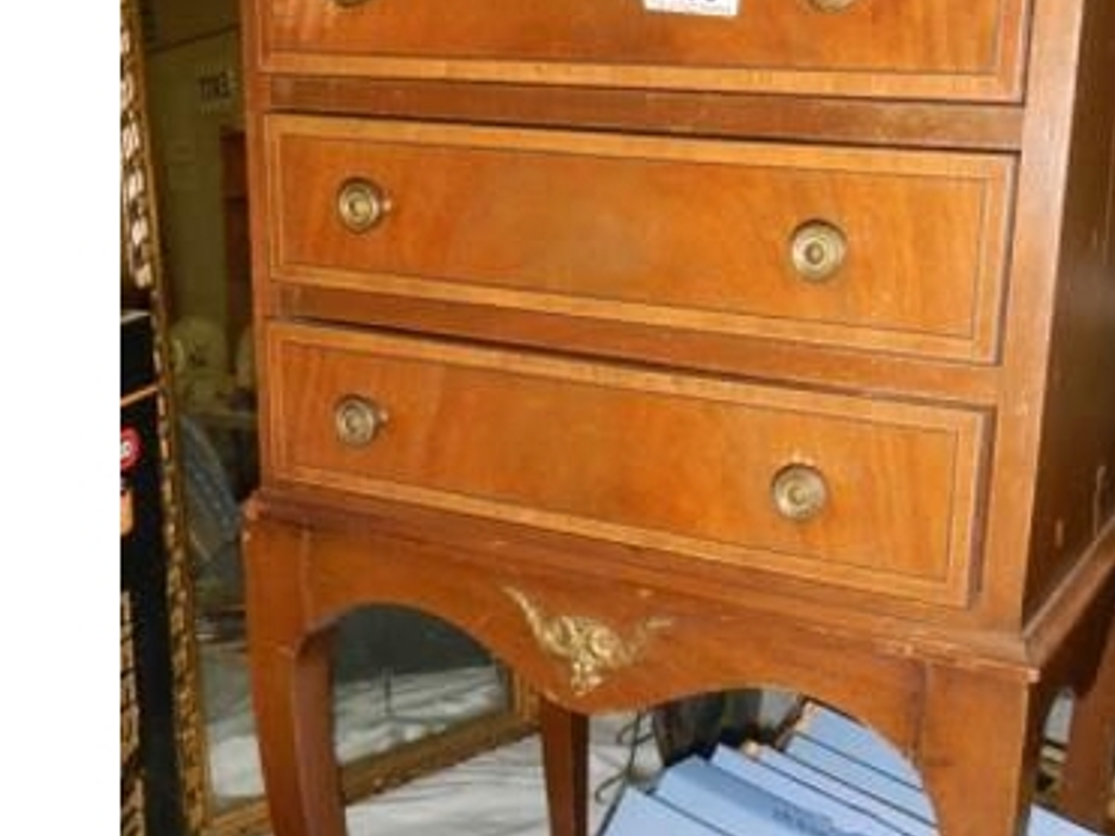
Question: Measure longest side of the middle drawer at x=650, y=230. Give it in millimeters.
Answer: My estimate is 370mm.

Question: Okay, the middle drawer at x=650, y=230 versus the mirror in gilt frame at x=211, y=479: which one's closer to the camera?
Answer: Pretty sure it's the middle drawer.

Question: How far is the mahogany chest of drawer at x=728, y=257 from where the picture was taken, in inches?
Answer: It's 44.4in away.

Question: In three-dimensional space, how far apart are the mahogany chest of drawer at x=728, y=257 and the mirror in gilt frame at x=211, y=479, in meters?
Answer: The distance is about 0.635m.

